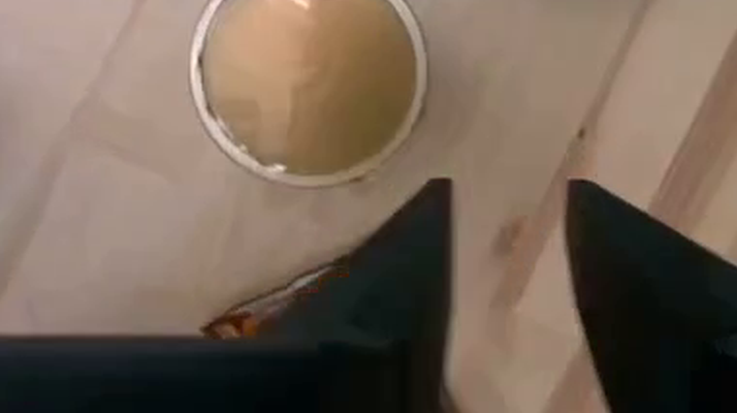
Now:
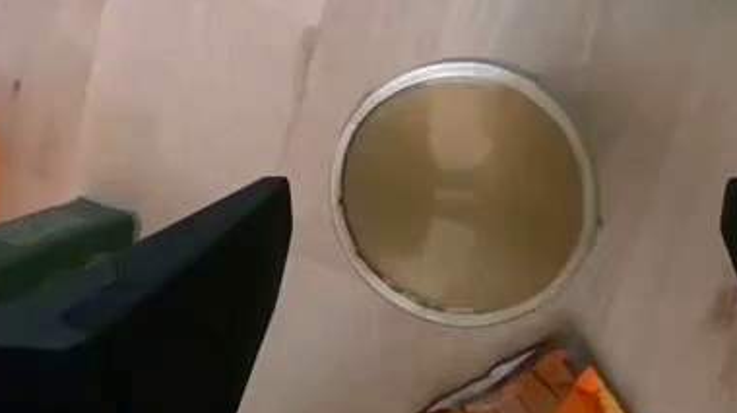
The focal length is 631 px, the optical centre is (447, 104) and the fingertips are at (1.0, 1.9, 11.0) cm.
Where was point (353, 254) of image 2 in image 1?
[204, 109]
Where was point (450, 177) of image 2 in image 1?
[306, 52]
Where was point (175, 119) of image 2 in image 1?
out of view
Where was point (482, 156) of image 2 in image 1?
[337, 39]
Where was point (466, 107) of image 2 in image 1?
out of view
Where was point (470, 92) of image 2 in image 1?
out of view
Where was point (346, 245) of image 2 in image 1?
[198, 100]
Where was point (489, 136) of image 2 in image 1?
[346, 23]
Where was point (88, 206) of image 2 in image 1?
out of view
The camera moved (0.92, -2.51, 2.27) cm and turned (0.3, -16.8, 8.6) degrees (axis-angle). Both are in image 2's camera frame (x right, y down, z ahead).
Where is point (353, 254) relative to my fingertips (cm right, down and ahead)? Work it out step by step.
Same point in image 1: (204, 109)
Lens distortion: small
With the camera's turn undone = (204, 109) rotated by (-0.3, 16.8, -8.6) degrees = (403, 132)
Parallax in y = 132 - 254 = -122 px
Pixels from centre = 132 - 104 = 28 px
Depth = (focal length × move down - pixels from centre × move ahead) / parallax = (631 × (-2.51) - 28 × 2.27) / (-122) = (-1583.81 - 63.56) / (-122) = -1647.37 / (-122) = 13.5 cm
Right of the camera = (x - centre x) × depth / focal length = (353 - 447) × 13.5 / 631 = -2.0 cm
Down from the camera = (y - centre y) × depth / focal length = (254 - 104) × 13.5 / 631 = 3.2 cm
From the fingertips = (right, down, depth) - fingertips = (-2.0, 3.2, 13.5) - (1.0, 1.9, 11.0) = (-3.0, 1.3, 2.5) cm
Is that point where the fingertips would close? no
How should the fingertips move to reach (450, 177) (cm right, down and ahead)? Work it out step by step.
Same point in image 1: (306, 52)
Lens distortion: small
With the camera's turn undone = (306, 52) rotated by (-0.3, 16.8, -8.6) degrees = (487, 64)
Parallax in y = 64 - 177 = -113 px
Pixels from centre = 64 - 104 = -40 px
Depth = (focal length × move down - pixels from centre × move ahead) / parallax = (631 × (-2.51) - (-40) × 2.27) / (-113) = (-1583.81 - (-90.8)) / (-113) = -1493.01 / (-113) = 13.2 cm
Right of the camera = (x - centre x) × depth / focal length = (450 - 447) × 13.2 / 631 = 0.1 cm
Down from the camera = (y - centre y) × depth / focal length = (177 - 104) × 13.2 / 631 = 1.5 cm
From the fingertips = (right, down, depth) - fingertips = (0.1, 1.5, 13.2) - (1.0, 1.9, 11.0) = (-0.9, -0.4, 2.2) cm
Is that point where the fingertips would close? no
